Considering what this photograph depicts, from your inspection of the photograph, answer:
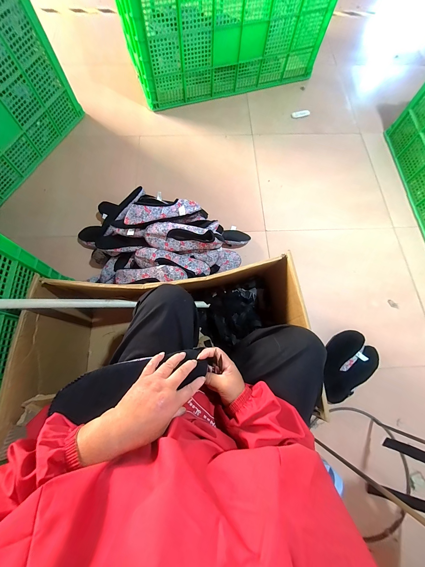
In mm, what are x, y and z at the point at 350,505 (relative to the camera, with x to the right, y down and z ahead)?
(445, 716, 741)

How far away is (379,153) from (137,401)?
1629 mm

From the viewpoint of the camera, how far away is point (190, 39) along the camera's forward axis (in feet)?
3.50

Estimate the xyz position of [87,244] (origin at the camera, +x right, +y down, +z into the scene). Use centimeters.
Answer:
(-52.9, -16.7, 97.1)

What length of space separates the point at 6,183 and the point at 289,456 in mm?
1426

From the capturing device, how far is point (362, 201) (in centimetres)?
114.5

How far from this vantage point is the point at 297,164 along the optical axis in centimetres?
121.5

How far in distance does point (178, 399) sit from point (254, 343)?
24.9 cm

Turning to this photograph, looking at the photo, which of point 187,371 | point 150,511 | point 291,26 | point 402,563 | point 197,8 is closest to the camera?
point 150,511

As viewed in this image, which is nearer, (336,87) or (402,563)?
(402,563)

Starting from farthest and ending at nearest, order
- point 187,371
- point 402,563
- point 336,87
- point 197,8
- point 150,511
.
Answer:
1. point 336,87
2. point 197,8
3. point 402,563
4. point 187,371
5. point 150,511

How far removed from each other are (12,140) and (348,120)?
5.612 feet

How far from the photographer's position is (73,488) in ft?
0.79

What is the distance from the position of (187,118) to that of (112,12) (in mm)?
1389

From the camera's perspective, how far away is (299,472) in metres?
0.32

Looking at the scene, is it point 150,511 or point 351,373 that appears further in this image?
point 351,373

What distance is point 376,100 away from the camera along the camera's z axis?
141.1cm

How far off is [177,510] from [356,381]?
2.577 feet

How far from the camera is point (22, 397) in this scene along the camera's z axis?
0.58 metres

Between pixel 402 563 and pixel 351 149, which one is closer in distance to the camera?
pixel 402 563

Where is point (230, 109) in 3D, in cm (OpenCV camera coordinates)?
(10.2, -98.9, 129.9)

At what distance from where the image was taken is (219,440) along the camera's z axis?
0.38 m

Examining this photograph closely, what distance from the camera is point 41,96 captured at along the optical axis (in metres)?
1.01
